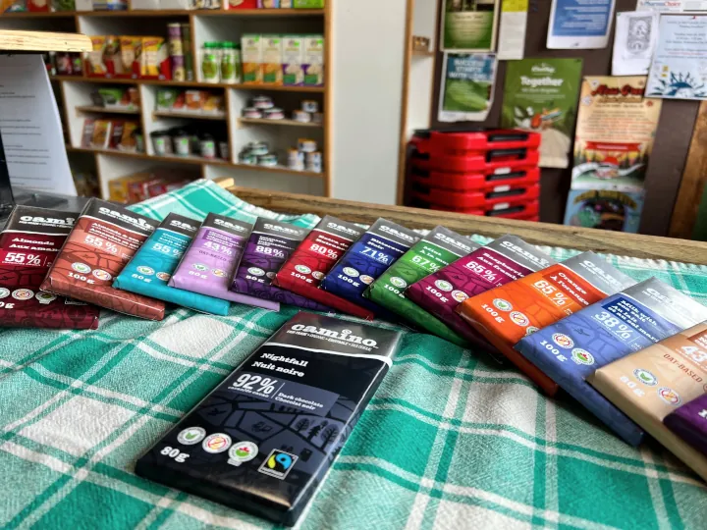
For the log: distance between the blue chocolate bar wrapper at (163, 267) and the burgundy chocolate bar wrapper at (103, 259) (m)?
I'd say 0.050 m.

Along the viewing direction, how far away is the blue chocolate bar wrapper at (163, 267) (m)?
Depth: 0.648 m.

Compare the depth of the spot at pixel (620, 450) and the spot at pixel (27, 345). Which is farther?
I'd go with the spot at pixel (27, 345).

